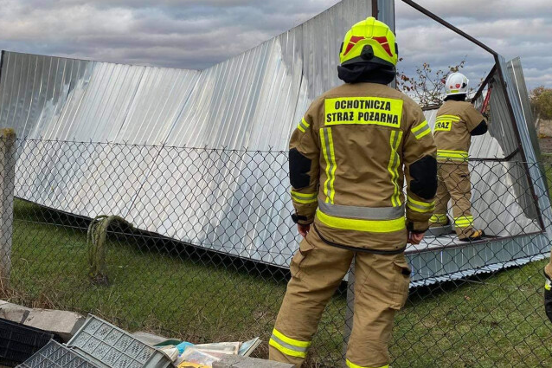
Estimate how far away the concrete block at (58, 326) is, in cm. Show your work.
Endpoints: (30, 310), (76, 331)
Physical span ≈ 31.4 cm
Apparent span = √((76 - 30)² + (331 - 310)²) = 51 px
Focal length ≈ 620 px
Depth = focal length × physical span / apparent span = 620 × 31.4 / 51 = 381.7 cm
